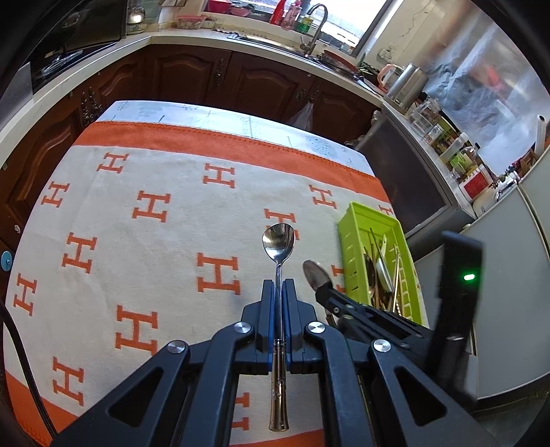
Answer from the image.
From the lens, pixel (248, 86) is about 73.0 centimeters away.
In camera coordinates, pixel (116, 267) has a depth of 18.0 centimeters.
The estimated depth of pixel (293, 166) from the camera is 36.9 centimeters.
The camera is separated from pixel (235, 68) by 64.8 centimeters.
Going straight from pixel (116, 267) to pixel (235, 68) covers 84.1 centimeters.
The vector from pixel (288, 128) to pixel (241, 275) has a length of 37.7 centimeters.
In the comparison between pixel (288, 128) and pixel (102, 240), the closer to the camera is pixel (102, 240).
